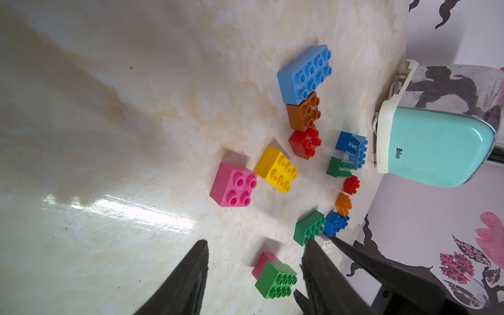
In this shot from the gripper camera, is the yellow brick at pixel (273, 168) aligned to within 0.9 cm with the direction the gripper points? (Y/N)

N

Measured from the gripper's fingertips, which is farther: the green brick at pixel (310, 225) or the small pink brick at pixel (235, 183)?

green brick

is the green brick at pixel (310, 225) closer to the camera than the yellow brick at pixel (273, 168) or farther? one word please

farther

